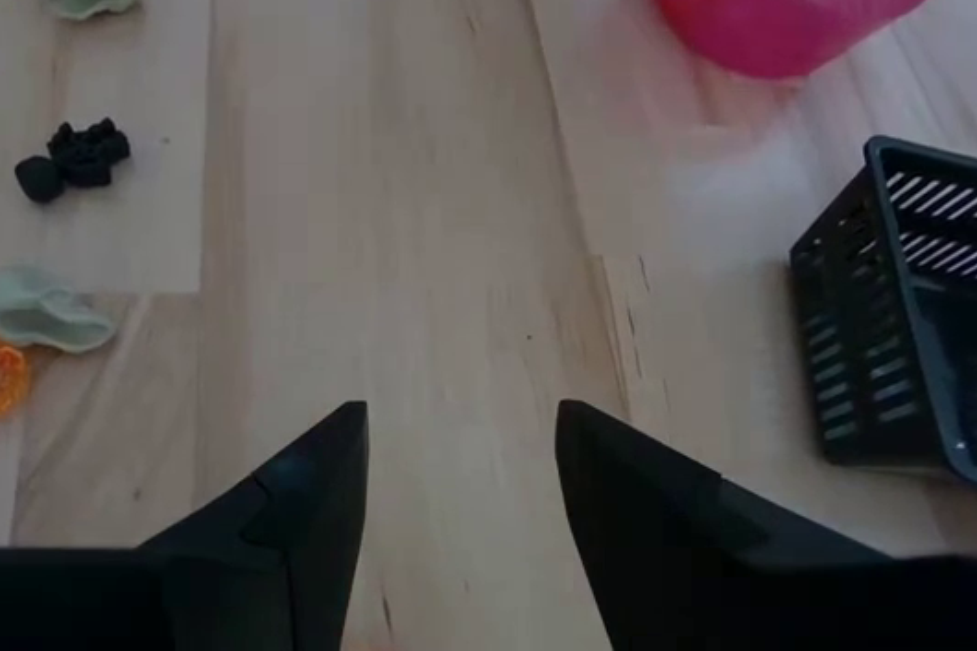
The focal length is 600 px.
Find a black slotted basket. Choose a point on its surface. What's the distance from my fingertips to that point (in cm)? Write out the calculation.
Where the fingertips would meet: at (460, 423), depth: about 10.9 cm
Black slotted basket: at (889, 253), depth: about 18.3 cm
Forward = object depth - fingertip depth = 18.3 - 10.9 = 7.4 cm
Right of the fingertips: about 13.9 cm
Down from the fingertips: about -3.9 cm
Straight-line distance = sqrt(forward^2 + right^2 + down^2) = sqrt(7.4^2 + 13.9^2 + (-3.9)^2) = 16.2 cm
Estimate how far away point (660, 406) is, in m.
0.206
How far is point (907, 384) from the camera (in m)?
0.174
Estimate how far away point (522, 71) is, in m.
0.253
